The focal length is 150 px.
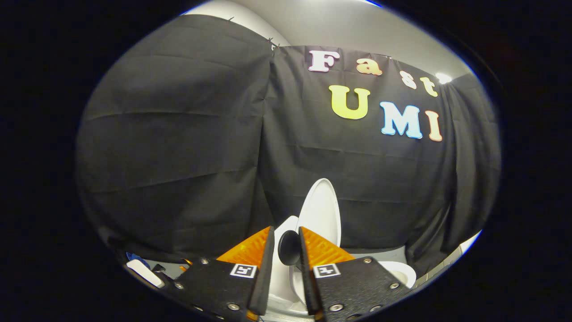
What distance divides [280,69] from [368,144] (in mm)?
994

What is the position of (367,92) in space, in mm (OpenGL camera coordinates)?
(622, 689, -912)

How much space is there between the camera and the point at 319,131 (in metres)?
1.01

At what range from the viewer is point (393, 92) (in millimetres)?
843

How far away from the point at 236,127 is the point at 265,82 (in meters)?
0.54

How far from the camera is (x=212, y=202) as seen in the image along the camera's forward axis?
0.70m

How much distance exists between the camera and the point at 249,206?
93.8cm

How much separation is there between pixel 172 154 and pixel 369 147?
119.2cm

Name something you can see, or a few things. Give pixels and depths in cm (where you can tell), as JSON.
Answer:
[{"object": "white toilet lid", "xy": [321, 210]}, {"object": "black cloth wall", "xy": [187, 147], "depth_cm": 58.0}, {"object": "pale floor strip", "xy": [467, 246]}, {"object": "round black knob", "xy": [288, 247]}]

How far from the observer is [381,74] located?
2.778ft

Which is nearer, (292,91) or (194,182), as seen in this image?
(194,182)

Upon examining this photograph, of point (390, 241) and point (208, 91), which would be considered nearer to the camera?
point (208, 91)

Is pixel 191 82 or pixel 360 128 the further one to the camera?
pixel 360 128

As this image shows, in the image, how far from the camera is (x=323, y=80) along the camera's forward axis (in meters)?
0.97

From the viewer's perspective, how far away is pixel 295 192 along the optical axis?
1.05m

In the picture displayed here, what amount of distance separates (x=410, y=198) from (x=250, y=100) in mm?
1459

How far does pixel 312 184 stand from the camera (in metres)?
1.03

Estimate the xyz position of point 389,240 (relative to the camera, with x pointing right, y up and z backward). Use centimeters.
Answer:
(86.8, -73.9, -90.1)
